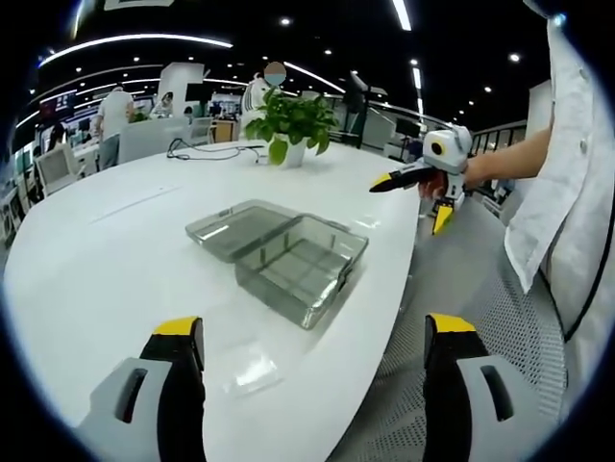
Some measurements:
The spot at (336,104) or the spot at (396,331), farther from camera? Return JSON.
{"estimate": "spot at (336,104)"}

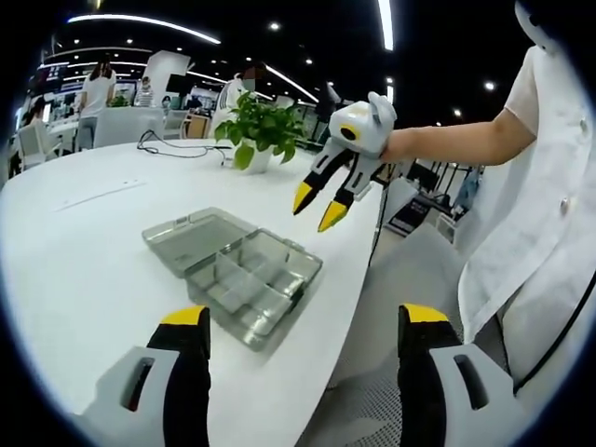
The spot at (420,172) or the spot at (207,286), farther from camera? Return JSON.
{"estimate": "spot at (420,172)"}

